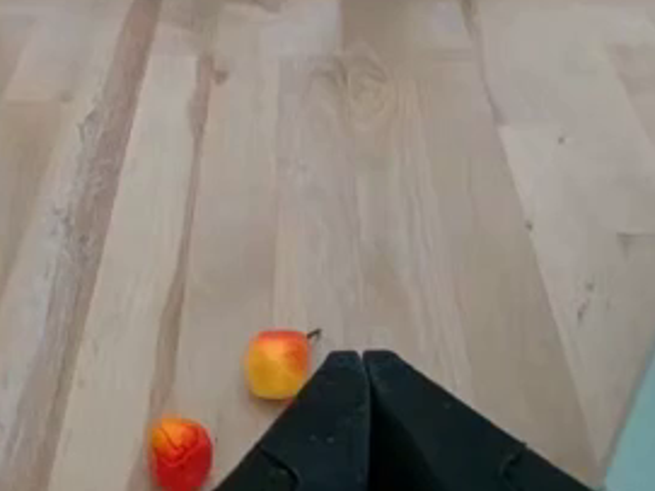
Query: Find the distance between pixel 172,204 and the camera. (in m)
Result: 0.446
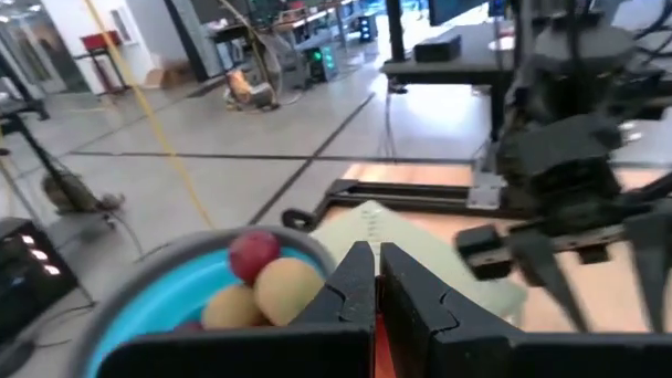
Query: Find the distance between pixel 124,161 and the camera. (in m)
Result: 3.894
